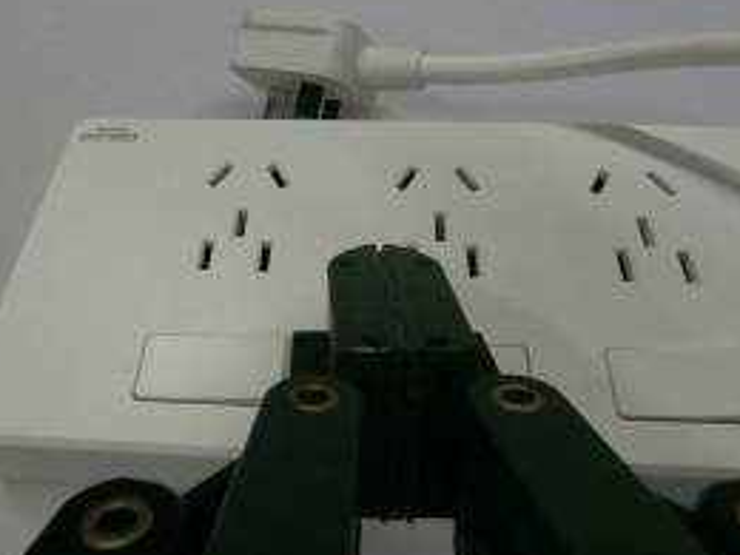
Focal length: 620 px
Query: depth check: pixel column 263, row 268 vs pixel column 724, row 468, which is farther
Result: Pixel column 263, row 268, I'd say.
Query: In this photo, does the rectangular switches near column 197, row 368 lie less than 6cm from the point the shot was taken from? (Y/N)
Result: N
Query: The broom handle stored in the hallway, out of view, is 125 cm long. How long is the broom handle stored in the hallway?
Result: The broom handle is 125 cm long.
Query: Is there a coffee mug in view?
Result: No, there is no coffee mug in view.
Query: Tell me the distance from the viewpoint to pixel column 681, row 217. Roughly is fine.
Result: Roughly 14cm from the viewpoint.
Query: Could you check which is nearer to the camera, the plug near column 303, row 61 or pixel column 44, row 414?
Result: Should be pixel column 44, row 414.
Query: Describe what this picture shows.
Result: A black gripper with brass-coloured rings at its joints is held over a white power strip, with a white plug and cable lying behind it on a pale surface.
